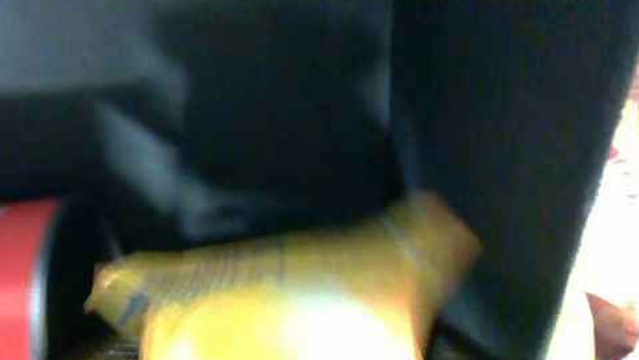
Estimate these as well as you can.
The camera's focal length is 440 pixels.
Operator: Find the depth of the spot at pixel column 261, row 180.
Robot: approx. 0.14 m
Operator: Please compute the straight-line distance between the spot at pixel column 486, row 175 and the spot at pixel column 212, row 157.
Robot: approx. 0.08 m
Operator: How far is the spot at pixel column 191, row 212 from where the picture was taken?
Robot: approx. 0.14 m
Operator: Based on this photo, what's the distance between the spot at pixel column 465, row 47 and the spot at pixel column 261, row 180?
Robot: approx. 0.07 m
Operator: What's the straight distance from the spot at pixel column 34, row 36 over to the spot at pixel column 236, row 218?
Robot: approx. 0.08 m
Operator: Tell me how far into the scene the spot at pixel column 465, row 47 sits, measured from the camera.
Robot: approx. 0.09 m
Operator: For this photo, is the spot at pixel column 212, row 157 or the spot at pixel column 34, row 36 closer to the camera?
Robot: the spot at pixel column 34, row 36
Operator: Compute the depth of the spot at pixel column 486, row 175 in camera coordinates.
Robot: approx. 0.09 m
